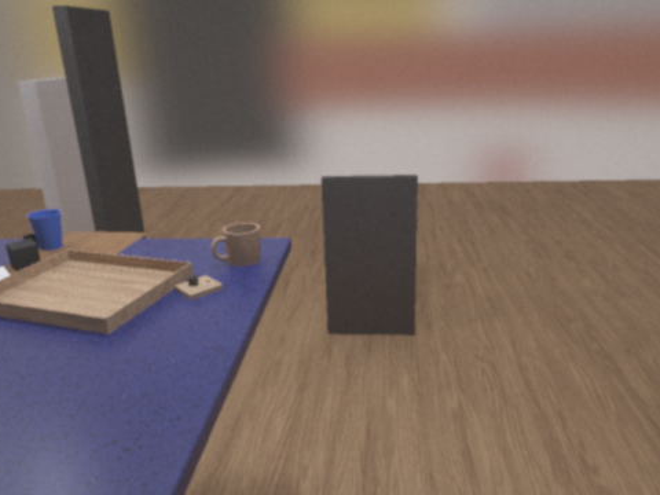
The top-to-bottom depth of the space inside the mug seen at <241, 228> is 6.6 centimetres.
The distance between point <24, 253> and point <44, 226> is 10.9 centimetres.
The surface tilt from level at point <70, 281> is 0°.
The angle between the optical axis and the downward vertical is 70°.
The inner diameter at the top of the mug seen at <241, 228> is 6.7 centimetres.
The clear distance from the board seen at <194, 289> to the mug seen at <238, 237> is 6.0 centimetres.
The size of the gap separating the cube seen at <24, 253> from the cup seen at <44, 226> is 4.9 centimetres.
